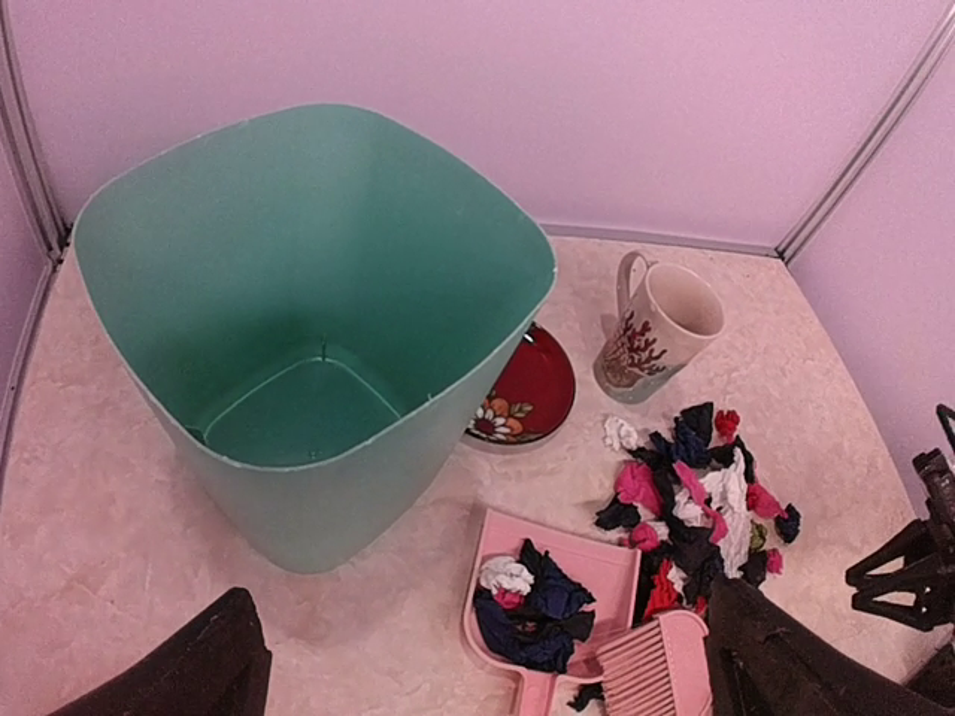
1. If the gripper closed right now aiming at the pink dustpan, on which side of the pink dustpan, from the camera's view, would the gripper close, right or left?
Left
2. Which direction, right or left, do you sweep the pink dustpan to get it closer to the gripper, as the camera sees it?
Left
